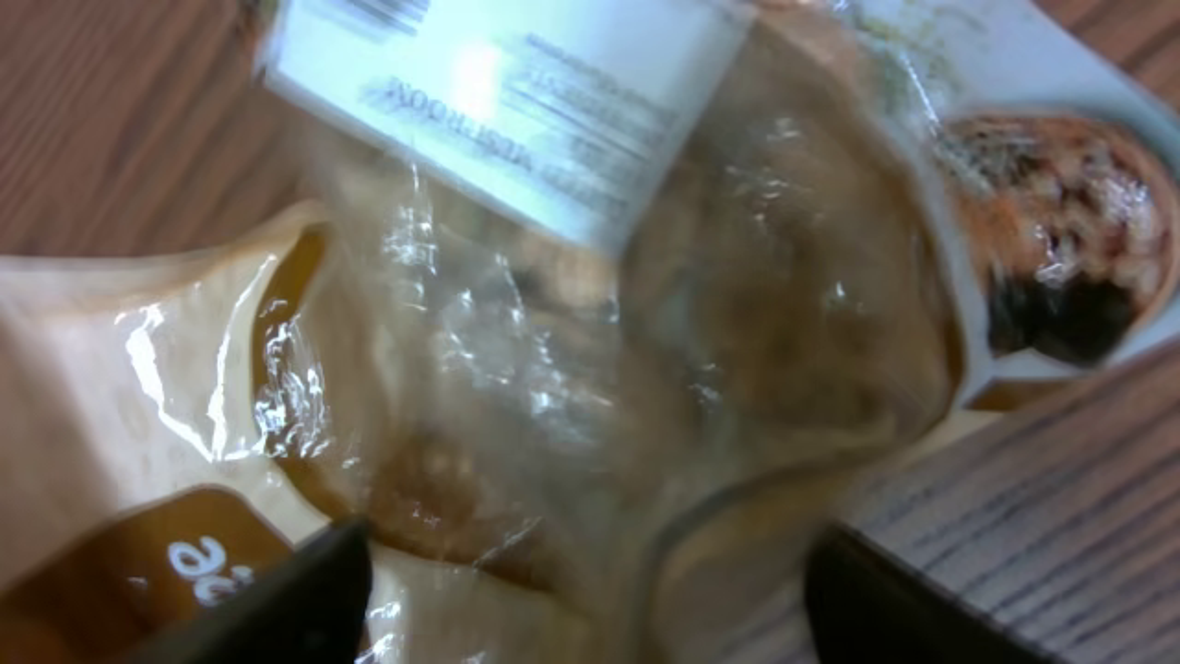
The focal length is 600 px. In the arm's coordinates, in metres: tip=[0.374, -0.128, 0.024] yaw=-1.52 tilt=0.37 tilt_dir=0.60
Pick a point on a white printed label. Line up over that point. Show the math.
White printed label: pixel (539, 94)
Where the gripper would land: (615, 473)
Offset right in the image ≈ -0.018 m
Offset up in the image ≈ 0.080 m
Image right, in the arm's axes = (cos(yaw), sin(yaw)) = (cos(-1.52), sin(-1.52)) = (0.051, -0.999)
Image up, in the arm's axes = (-sin(yaw), cos(yaw)) = (0.999, 0.051)
Move = offset right × image right + offset up × image up = -0.018 × (0.051, -0.999) + 0.080 × (0.999, 0.051) = (0.079, 0.022) m
Goal = tip + move = (0.374, -0.128) + (0.079, 0.022) = (0.453, -0.106) m
Distance to move = √(0.079² + 0.022²) = 0.082 m
Lined up already (within 0.02 m)? 0.082 ≥ 0.02, so no
